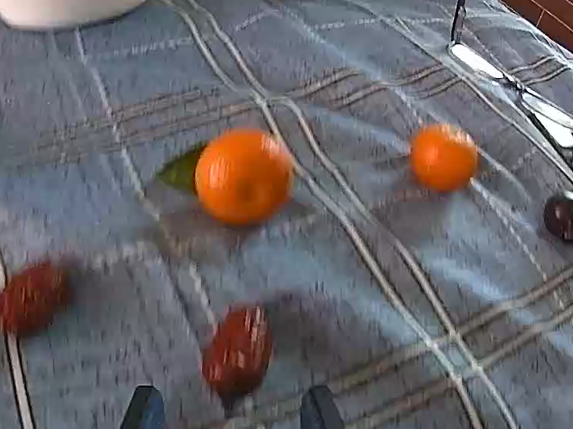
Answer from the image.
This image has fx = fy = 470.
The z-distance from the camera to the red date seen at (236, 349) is 14 centimeters.
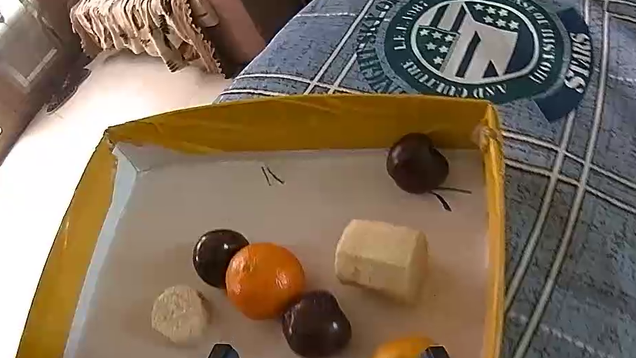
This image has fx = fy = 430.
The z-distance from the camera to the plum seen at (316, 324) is 17 centimeters.
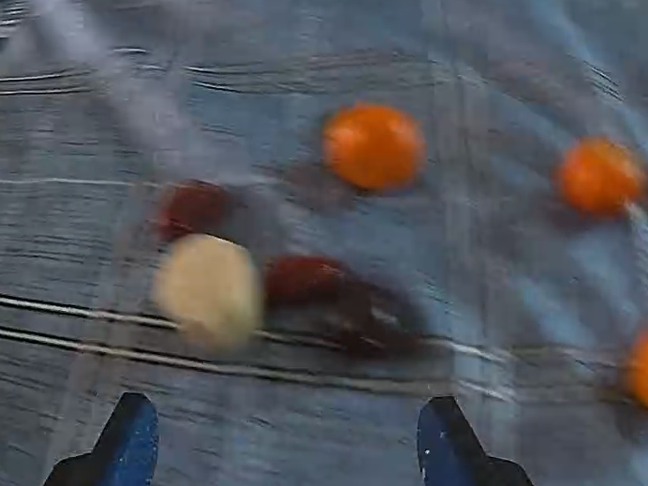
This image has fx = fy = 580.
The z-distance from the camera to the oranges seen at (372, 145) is 23 centimeters.
